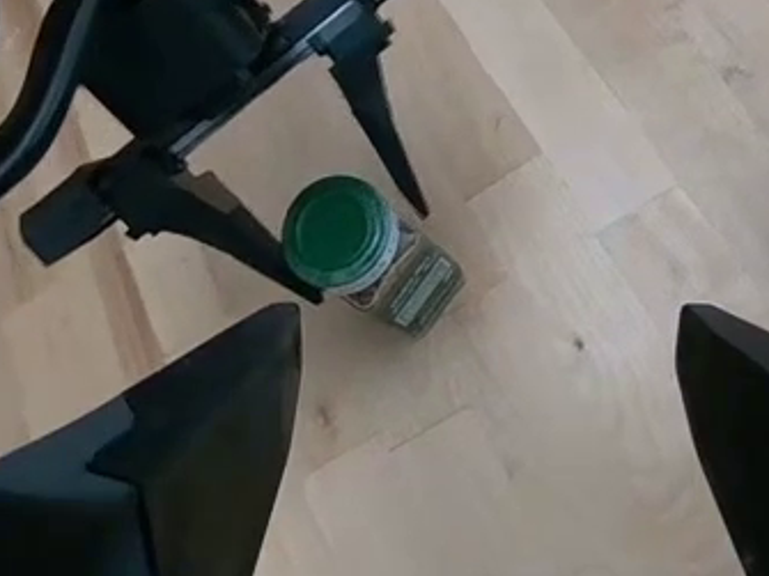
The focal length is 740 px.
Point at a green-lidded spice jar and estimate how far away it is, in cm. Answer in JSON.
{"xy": [356, 248], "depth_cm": 27.8}
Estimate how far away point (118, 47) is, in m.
0.23
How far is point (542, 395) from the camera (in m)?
0.35
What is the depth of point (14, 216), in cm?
47.4
